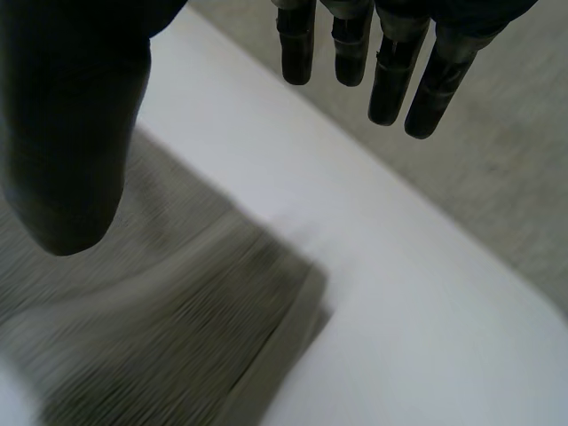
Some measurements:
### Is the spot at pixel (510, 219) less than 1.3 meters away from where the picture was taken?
yes

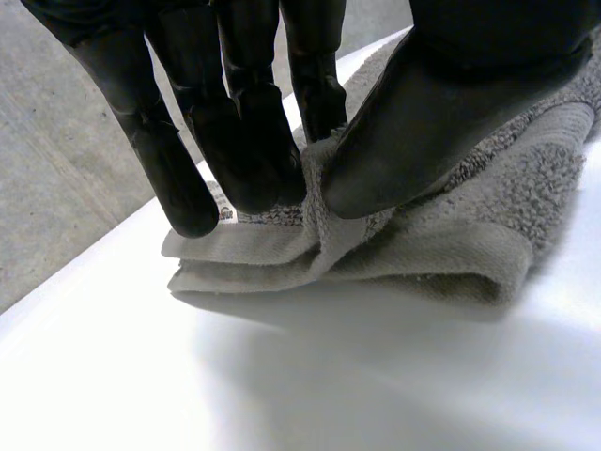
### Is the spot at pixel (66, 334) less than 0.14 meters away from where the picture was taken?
no

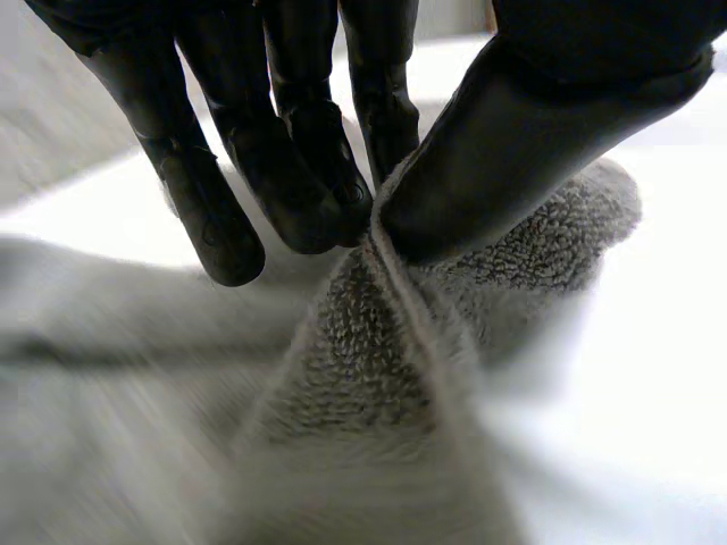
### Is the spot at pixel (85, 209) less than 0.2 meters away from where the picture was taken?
no

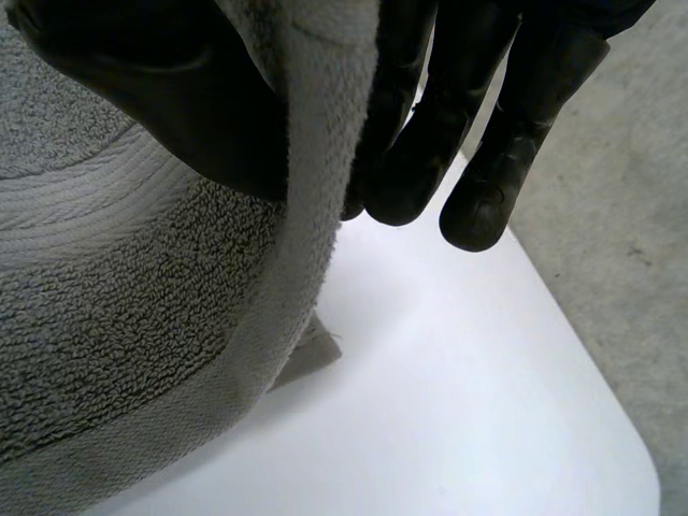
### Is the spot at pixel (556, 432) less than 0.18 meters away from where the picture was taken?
no

